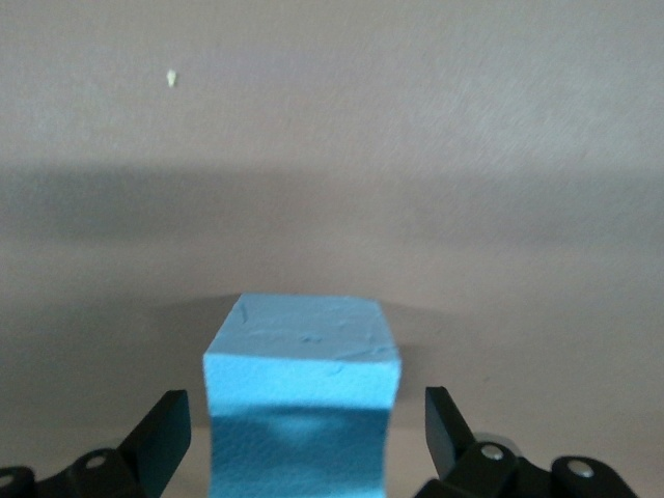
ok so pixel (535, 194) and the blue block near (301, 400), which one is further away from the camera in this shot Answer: pixel (535, 194)
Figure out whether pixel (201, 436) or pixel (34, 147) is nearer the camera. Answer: pixel (34, 147)
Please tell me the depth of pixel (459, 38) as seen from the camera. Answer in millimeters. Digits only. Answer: 155
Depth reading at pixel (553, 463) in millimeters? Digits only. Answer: 100
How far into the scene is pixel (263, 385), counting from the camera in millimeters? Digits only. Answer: 124
